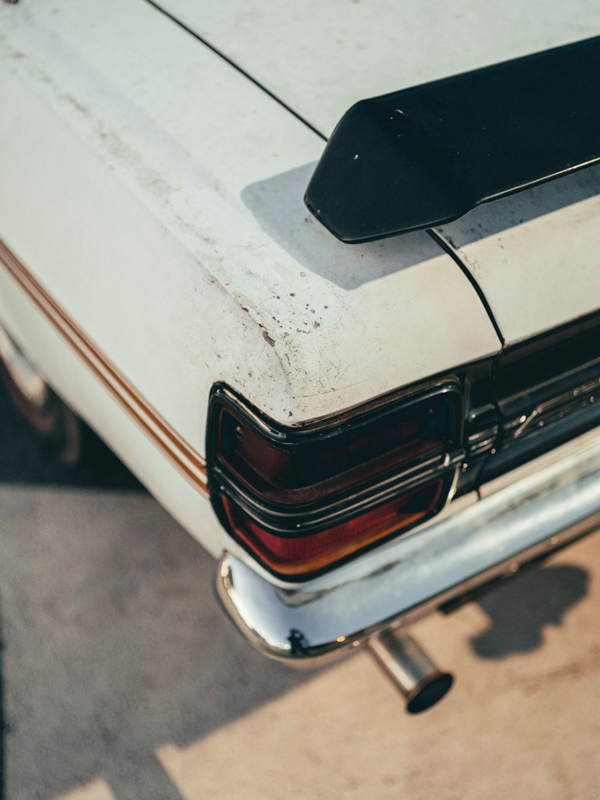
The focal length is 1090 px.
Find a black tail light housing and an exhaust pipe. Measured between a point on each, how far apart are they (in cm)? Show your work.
Black tail light housing: pixel (332, 476), depth ~ 108.0 cm
Exhaust pipe: pixel (410, 669), depth ~ 128.4 cm
Offset in the image plane ~ 26.1 cm
Depth offset = 128.4 - 108.0 = 20.4 cm
Distance = sqrt(offset in the image plane**2 + depth offset**2) = sqrt(26.1**2 + 20.4**2) = 33.1 cm
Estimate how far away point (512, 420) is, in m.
1.15
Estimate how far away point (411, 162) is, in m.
1.05
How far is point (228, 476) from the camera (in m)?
1.09
